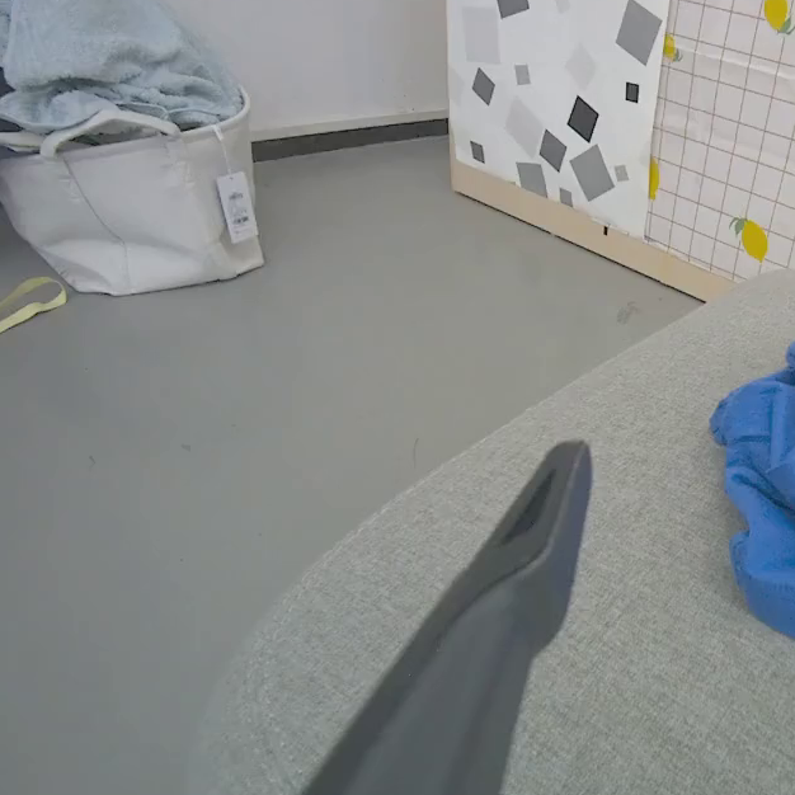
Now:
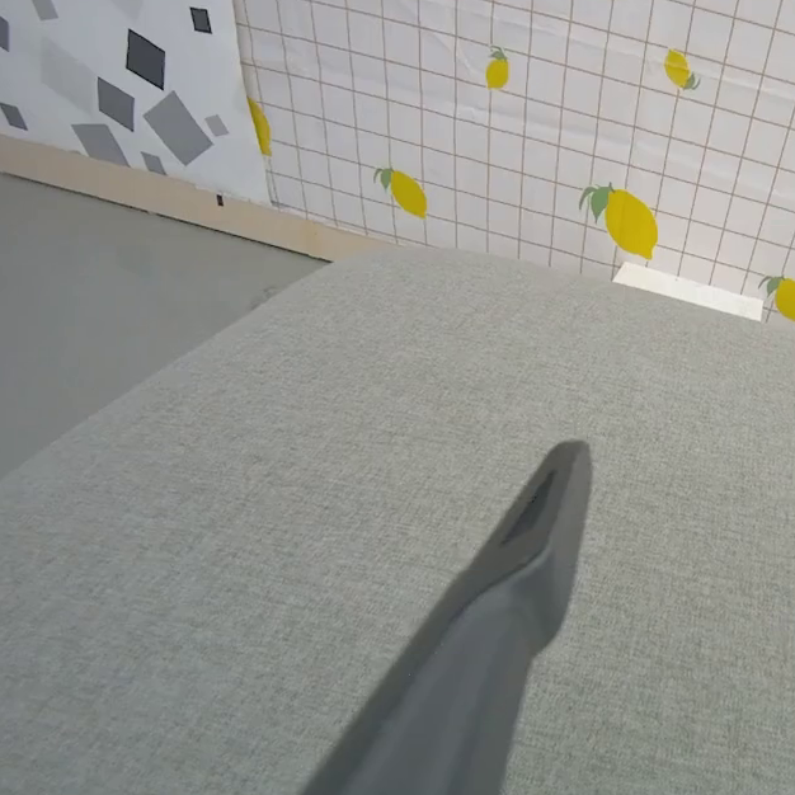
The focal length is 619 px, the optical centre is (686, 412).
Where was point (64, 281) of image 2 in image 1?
[492, 274]
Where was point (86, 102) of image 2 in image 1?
[532, 146]
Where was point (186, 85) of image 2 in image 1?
[607, 140]
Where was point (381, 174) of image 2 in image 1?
[736, 222]
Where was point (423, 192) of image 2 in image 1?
[767, 240]
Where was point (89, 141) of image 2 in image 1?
[524, 176]
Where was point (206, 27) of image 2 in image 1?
[634, 97]
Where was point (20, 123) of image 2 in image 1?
[481, 158]
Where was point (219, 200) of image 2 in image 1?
[605, 230]
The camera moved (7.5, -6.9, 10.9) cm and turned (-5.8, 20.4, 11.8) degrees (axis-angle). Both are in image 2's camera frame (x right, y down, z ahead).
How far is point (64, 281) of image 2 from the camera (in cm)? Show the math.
Match in image 1: (492, 274)
Lens distortion: too large to triangulate
Depth ≈ 86.3 cm
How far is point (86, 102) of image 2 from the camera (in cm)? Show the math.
Match in image 1: (532, 146)
Lens distortion: too large to triangulate
Depth ≈ 90.1 cm
